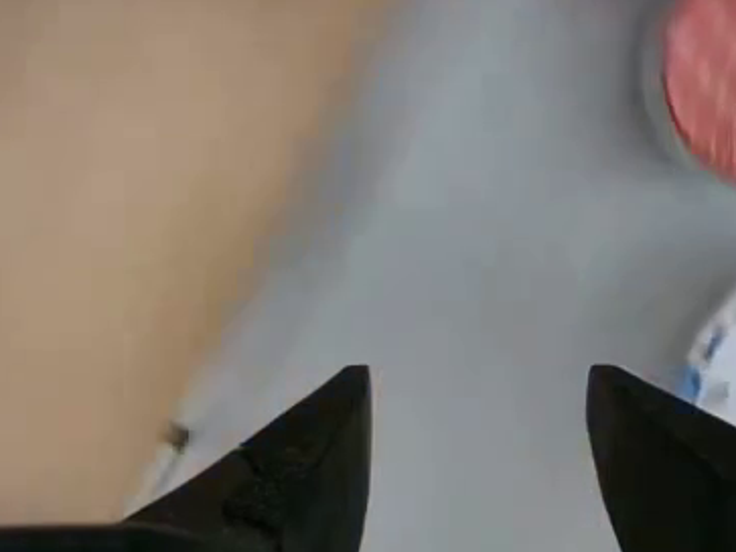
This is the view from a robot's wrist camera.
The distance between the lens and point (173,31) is 34.5 cm.
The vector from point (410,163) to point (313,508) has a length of 30.7 cm.
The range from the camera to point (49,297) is 35.8 cm.
